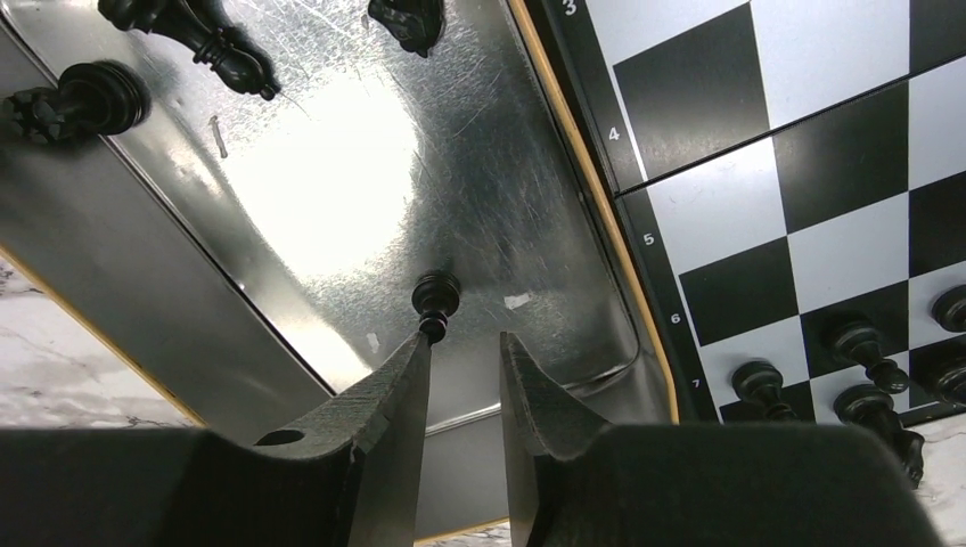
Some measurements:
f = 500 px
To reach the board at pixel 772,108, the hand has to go right.
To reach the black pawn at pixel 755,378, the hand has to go right.
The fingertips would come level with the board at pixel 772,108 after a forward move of 2.7 centimeters.
